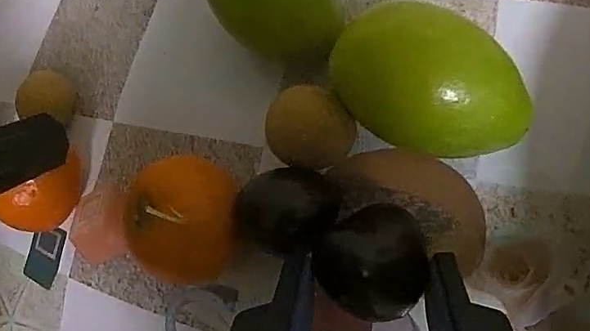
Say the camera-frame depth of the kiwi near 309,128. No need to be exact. 5 in
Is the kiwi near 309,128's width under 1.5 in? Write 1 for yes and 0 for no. 1
